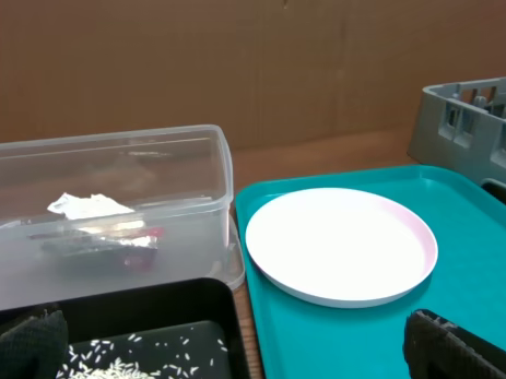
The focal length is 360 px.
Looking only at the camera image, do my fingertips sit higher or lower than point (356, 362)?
higher
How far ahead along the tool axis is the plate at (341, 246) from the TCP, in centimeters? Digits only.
24.1
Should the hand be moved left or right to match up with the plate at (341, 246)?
right
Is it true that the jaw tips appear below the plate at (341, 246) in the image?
yes
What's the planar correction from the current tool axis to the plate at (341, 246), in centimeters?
10.9 to the right, 13.7 down
